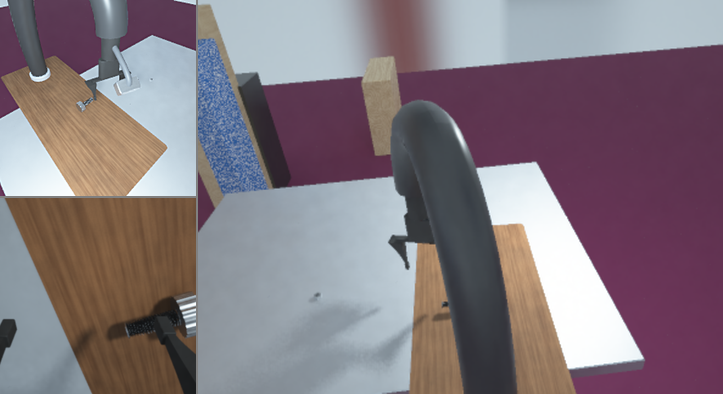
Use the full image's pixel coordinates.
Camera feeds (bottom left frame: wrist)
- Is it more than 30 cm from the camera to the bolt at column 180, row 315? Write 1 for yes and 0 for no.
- 0
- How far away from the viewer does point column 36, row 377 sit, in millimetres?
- 254 mm or so.
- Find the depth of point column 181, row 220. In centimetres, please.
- Looks like 17.2 cm.
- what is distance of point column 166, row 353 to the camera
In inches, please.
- The depth is 9.7 in.
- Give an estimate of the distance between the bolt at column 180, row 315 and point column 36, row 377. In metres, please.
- Around 0.177 m, point to point.
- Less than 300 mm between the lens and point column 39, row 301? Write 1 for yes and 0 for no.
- 1
